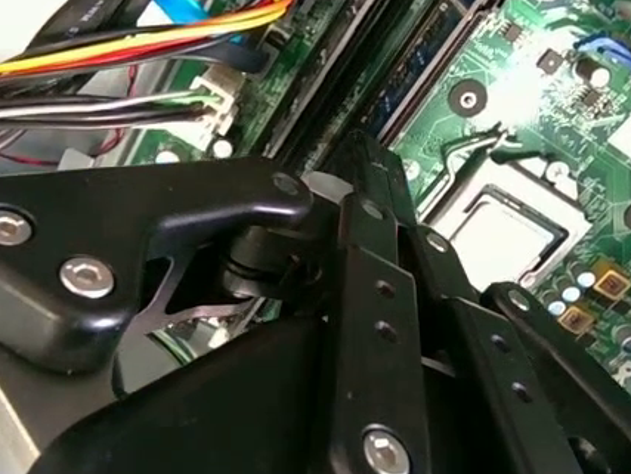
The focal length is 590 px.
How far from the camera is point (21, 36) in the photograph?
0.629 ft

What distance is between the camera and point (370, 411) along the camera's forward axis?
0.232 feet

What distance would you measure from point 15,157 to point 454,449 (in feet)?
0.620

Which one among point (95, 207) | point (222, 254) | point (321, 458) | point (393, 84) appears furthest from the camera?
point (393, 84)

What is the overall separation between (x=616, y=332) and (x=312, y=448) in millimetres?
188

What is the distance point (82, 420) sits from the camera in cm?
6.4

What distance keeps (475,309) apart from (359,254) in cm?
2.3

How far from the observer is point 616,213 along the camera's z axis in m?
0.196

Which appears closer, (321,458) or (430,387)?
(321,458)

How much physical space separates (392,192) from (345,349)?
0.071 meters

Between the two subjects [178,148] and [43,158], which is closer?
[178,148]

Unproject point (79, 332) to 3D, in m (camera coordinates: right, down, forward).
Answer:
(-0.028, 0.011, 0.070)

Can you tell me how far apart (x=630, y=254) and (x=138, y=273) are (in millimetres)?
183

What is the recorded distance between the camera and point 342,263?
0.323 ft

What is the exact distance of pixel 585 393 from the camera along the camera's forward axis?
104 millimetres

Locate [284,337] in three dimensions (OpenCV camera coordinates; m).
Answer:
(-0.004, 0.015, 0.086)

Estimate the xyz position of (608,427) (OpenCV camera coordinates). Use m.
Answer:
(0.049, 0.032, 0.099)

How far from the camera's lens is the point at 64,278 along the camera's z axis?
7.3 cm

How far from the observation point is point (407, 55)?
16.5cm

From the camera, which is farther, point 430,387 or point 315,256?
point 315,256

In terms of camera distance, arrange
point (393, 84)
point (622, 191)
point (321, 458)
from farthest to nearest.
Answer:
point (622, 191) → point (393, 84) → point (321, 458)

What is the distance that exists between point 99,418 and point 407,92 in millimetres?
125

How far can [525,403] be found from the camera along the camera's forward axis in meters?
0.084
